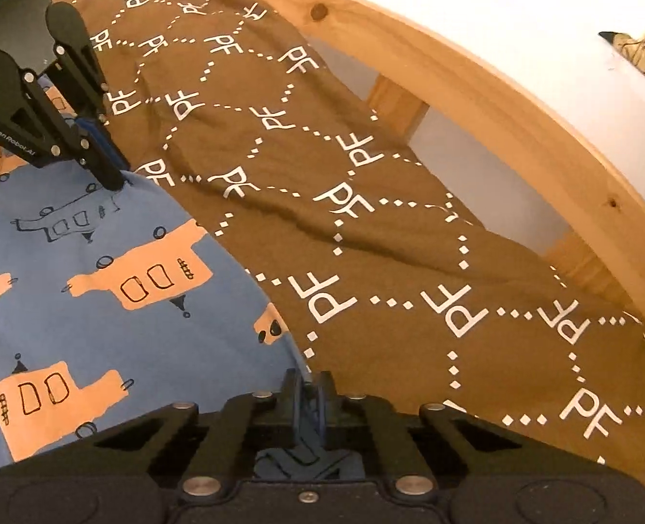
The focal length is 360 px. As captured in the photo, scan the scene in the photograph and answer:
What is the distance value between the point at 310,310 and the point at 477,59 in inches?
8.87

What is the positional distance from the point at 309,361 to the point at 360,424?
90mm

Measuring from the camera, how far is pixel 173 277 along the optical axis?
190mm

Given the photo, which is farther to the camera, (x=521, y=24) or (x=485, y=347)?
(x=521, y=24)

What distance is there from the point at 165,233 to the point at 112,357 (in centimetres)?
9.1

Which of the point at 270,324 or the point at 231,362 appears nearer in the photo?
the point at 231,362

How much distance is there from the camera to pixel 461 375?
0.169 m

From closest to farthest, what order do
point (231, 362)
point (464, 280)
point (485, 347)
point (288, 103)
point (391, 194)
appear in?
point (231, 362)
point (485, 347)
point (464, 280)
point (391, 194)
point (288, 103)

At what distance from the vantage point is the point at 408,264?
0.219 m

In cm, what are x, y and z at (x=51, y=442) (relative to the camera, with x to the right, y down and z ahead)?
(-11.6, 7.5, 10.9)

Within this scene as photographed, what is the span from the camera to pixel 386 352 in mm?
183

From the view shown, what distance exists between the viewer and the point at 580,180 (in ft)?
0.667

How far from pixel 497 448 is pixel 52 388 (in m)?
0.175

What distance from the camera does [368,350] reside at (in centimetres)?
18.4

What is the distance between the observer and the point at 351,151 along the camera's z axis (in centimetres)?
28.0

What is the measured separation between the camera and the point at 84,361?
13.9 cm

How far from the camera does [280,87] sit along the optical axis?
0.950 feet

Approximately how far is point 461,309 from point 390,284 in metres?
0.045

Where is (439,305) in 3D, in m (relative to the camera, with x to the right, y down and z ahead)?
(0.068, 0.024, 0.202)

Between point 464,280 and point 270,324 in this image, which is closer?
point 270,324

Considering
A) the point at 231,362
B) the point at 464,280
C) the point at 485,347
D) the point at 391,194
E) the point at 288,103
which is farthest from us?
the point at 288,103

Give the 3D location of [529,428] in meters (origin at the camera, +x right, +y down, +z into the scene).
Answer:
(0.099, 0.075, 0.137)

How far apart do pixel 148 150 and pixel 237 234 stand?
122mm
